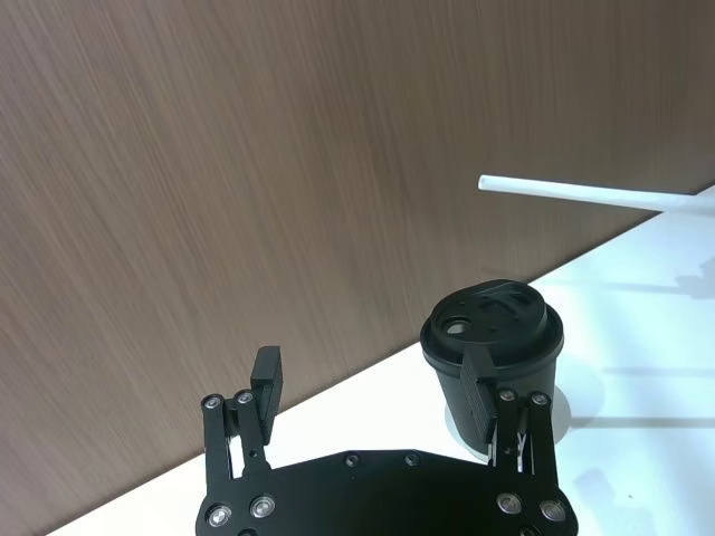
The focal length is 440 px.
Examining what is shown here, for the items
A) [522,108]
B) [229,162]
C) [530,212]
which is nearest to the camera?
[229,162]

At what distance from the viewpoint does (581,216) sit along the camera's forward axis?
1.666 feet

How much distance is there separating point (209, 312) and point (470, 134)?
283 millimetres

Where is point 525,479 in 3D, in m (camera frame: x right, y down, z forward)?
(0.049, 0.060, 0.125)

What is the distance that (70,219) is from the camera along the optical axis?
11.69 inches

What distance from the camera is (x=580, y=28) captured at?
428mm

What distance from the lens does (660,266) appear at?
459mm

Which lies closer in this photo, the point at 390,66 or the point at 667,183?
the point at 390,66

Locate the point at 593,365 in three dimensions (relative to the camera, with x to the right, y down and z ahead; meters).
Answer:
(0.195, 0.078, 0.359)

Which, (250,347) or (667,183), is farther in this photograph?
(667,183)

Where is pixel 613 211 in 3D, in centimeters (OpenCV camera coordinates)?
(31.2, -7.2, 52.9)

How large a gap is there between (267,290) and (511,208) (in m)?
0.265

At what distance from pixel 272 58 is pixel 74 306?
0.230 meters

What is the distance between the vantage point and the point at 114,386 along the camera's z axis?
1.121 ft

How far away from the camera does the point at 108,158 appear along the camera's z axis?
11.63 inches

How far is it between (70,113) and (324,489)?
0.284 m

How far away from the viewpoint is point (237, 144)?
1.075ft

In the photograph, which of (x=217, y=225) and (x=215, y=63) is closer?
(x=215, y=63)

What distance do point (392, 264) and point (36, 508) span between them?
13.94 inches

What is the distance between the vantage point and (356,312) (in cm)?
41.6

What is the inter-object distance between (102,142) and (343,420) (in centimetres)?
28.6

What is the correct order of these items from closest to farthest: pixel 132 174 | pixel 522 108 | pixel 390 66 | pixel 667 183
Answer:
pixel 132 174, pixel 390 66, pixel 522 108, pixel 667 183

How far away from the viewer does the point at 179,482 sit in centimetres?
37.0
